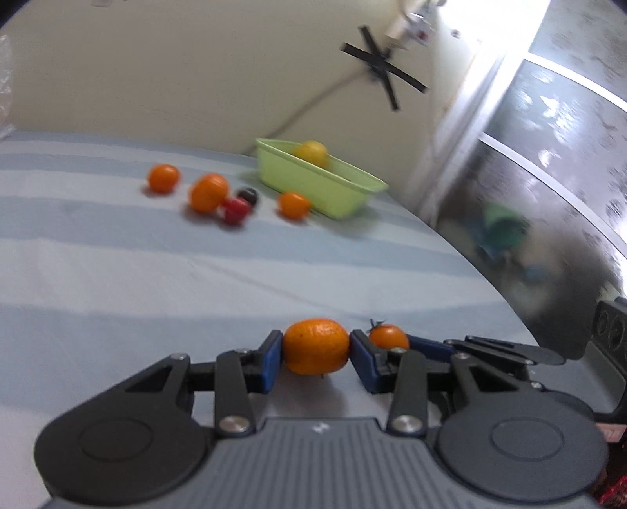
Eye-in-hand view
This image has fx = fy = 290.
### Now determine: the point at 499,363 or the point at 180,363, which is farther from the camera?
My answer is the point at 499,363.

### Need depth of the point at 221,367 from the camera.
Maybe 8.7 centimeters.

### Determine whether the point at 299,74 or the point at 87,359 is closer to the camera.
Closer: the point at 87,359

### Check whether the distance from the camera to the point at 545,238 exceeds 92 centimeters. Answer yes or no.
no

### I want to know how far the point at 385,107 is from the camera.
It's roughly 52.8 centimeters from the lens.

